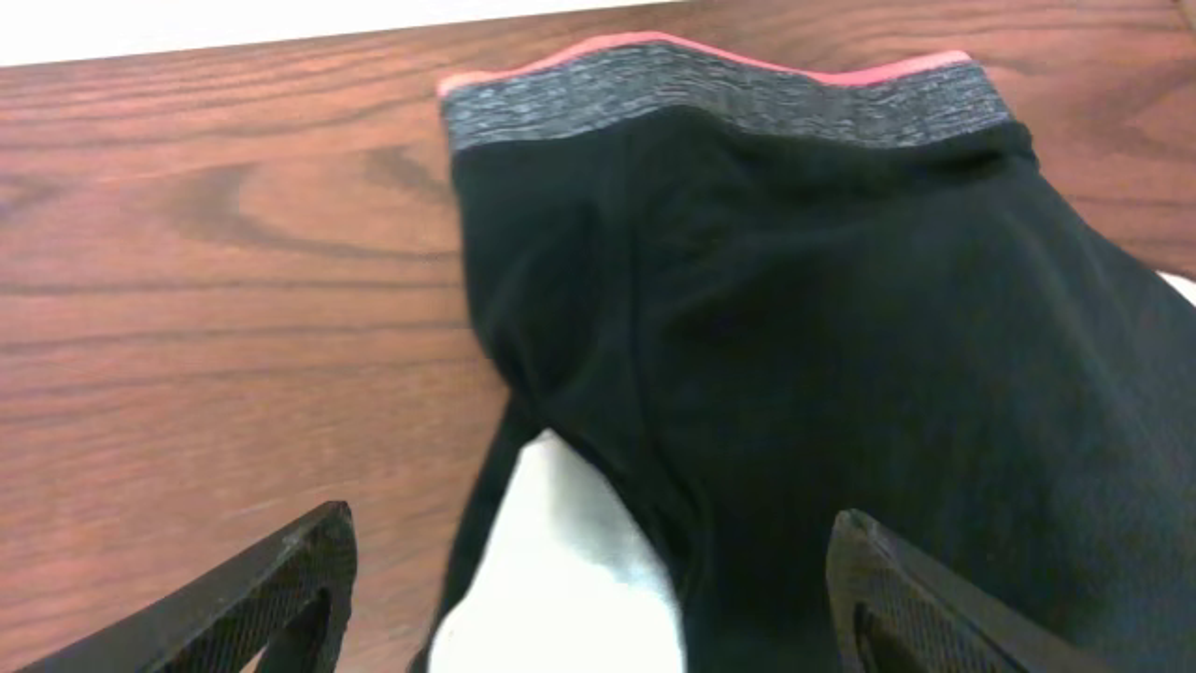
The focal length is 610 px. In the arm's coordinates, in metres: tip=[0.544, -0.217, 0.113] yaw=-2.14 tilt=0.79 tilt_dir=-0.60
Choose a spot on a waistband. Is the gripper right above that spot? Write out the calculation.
Waistband: pixel (907, 103)
Going straight down, the gripper lands at: (584, 560)
Offset right in the picture ≈ 0.128 m
Offset up in the picture ≈ 0.172 m
Picture right, in the arm's axes = (cos(yaw), sin(yaw)) = (cos(-2.14), sin(-2.14)) = (-0.539, -0.842)
Picture up, in the arm's axes = (-sin(yaw), cos(yaw)) = (0.842, -0.539)
Move = offset right × picture right + offset up × picture up = 0.128 × (-0.539, -0.842) + 0.172 × (0.842, -0.539) = (0.076, -0.200) m
New position = tip + move = (0.544, -0.217) + (0.076, -0.200) = (0.620, -0.417) m
Length of the move = √(0.076² + (-0.200)²) = 0.214 m
Lined up (within 0.02 m)? 0.214 ≥ 0.02, so no
